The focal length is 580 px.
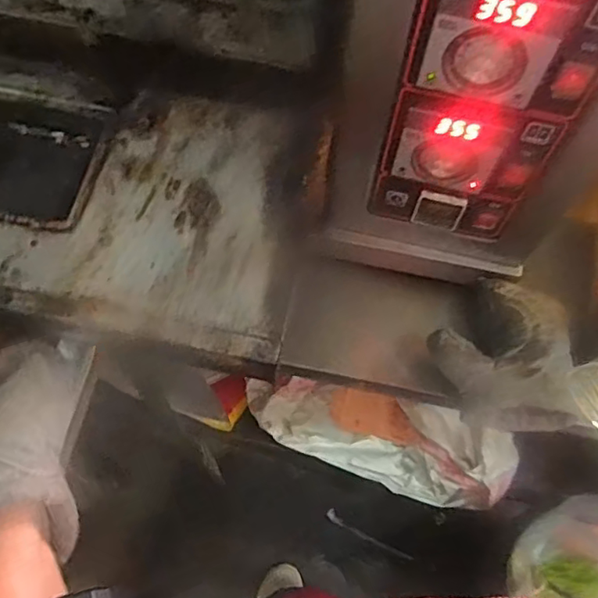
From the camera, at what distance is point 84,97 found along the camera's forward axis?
580 mm

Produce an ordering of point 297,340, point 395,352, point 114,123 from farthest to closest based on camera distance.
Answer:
point 297,340, point 395,352, point 114,123

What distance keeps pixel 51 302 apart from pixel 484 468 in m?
0.827

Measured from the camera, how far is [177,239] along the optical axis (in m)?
0.512

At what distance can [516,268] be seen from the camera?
2.360 feet

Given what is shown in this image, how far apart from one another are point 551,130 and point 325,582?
3.565ft

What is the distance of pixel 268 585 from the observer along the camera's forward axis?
1174 millimetres

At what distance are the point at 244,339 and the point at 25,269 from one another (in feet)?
0.643

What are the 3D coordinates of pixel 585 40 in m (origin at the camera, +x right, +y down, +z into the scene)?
(0.201, -0.178, 0.443)

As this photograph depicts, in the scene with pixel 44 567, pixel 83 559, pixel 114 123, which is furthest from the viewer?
pixel 83 559

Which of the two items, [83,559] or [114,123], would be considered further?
[83,559]

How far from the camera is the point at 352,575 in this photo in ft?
4.157

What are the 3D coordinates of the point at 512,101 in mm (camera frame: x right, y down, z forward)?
(171, -154, 495)

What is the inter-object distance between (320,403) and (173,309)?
2.480ft

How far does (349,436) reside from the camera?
118.0cm

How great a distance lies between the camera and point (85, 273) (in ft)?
1.628

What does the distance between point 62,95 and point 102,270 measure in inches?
7.68

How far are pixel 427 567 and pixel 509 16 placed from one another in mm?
1174

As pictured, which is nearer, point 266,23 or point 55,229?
point 55,229

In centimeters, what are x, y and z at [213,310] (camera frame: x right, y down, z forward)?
(-7.2, 1.2, 48.3)

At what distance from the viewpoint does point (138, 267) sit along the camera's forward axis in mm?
497

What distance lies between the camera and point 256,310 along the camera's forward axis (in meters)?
0.485

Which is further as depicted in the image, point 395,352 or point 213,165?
point 395,352
